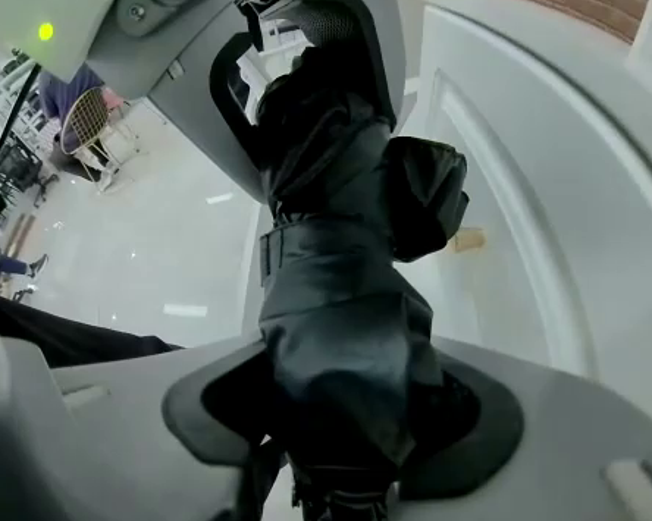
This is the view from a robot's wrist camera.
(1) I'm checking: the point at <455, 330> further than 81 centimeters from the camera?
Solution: no
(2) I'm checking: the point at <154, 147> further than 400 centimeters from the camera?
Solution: no
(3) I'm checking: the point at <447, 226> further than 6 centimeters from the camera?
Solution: yes
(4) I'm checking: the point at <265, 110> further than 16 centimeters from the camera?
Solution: no
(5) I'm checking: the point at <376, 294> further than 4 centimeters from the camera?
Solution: yes
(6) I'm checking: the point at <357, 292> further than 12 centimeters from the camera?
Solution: no
